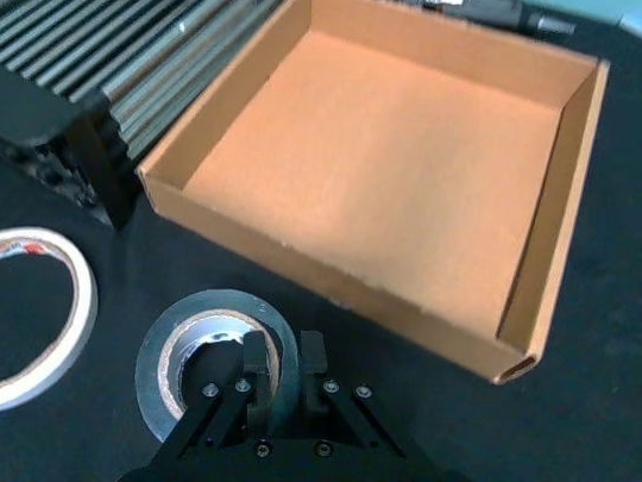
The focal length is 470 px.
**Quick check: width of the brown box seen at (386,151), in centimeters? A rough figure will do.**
20cm

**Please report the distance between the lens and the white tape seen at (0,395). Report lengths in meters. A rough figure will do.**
0.21m

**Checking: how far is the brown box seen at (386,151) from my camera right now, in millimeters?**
294mm

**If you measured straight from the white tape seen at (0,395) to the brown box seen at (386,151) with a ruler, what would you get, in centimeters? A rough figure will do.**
24cm

